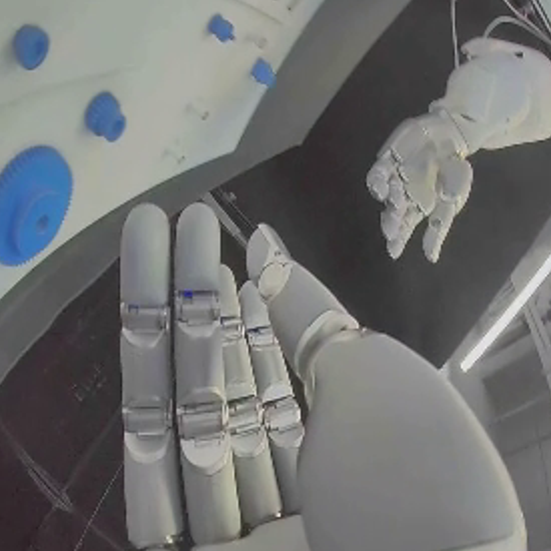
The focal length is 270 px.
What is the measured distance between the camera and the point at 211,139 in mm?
332

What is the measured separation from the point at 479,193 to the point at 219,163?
114.2cm

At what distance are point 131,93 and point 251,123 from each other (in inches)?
10.21

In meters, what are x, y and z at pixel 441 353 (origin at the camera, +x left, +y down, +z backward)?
(-0.837, 0.292, -1.167)

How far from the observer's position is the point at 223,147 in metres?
0.381

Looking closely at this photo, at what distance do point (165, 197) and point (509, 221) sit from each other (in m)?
1.392

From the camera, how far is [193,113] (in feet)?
0.847

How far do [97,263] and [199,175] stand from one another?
16.9cm

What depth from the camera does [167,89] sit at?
0.200 meters

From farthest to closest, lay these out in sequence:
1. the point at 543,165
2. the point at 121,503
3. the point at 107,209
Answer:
the point at 543,165, the point at 121,503, the point at 107,209

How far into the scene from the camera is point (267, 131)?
497 mm

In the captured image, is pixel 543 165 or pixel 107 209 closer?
pixel 107 209

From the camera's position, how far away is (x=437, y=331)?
3.773ft

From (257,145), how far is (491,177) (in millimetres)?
1088

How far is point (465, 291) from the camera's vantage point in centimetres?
107.9

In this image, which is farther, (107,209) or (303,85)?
(303,85)

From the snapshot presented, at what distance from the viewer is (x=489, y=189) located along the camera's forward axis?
0.967m

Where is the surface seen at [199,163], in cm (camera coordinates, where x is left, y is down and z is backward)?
(10.1, -11.9, -35.0)

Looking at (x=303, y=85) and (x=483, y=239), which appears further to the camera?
(x=483, y=239)

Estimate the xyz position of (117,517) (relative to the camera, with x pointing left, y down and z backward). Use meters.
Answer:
(0.433, 0.451, -0.517)

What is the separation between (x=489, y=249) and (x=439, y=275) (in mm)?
283

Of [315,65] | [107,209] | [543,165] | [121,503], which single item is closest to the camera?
[107,209]

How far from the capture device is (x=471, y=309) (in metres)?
1.091
